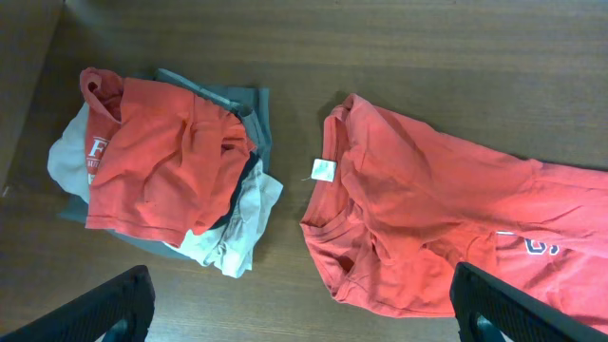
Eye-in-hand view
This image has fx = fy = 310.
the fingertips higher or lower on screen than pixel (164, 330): Higher.
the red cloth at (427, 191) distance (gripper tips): 39.7 centimeters.
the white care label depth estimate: 49.5 centimeters.
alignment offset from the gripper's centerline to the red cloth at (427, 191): Right by 17.9 centimeters, then down by 15.1 centimeters.
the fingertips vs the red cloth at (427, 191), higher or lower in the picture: Lower.
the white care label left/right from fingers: Right by 3.0 centimeters.
